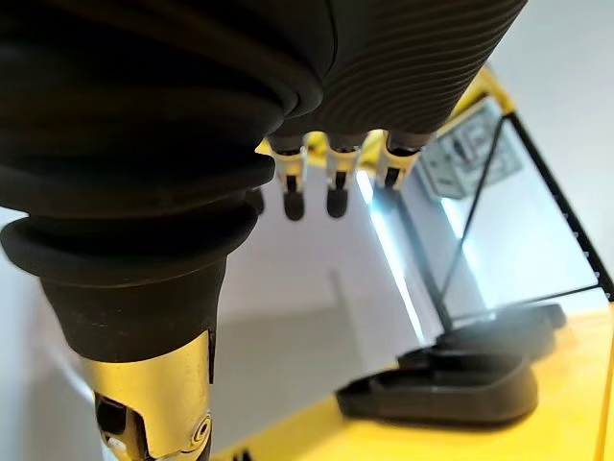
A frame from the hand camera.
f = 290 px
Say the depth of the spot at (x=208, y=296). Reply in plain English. I'd say 8.2 cm.
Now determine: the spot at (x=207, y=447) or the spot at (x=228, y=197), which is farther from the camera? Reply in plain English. The spot at (x=207, y=447), it's more distant.
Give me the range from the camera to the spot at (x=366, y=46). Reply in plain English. 6.8 cm, roughly.
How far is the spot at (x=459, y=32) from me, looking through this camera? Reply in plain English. About 6.5 cm.
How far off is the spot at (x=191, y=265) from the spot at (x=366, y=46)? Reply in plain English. Roughly 6.4 cm.
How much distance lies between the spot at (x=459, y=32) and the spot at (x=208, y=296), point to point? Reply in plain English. approx 9.0 cm
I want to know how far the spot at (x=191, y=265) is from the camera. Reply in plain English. About 6.1 cm from the camera.
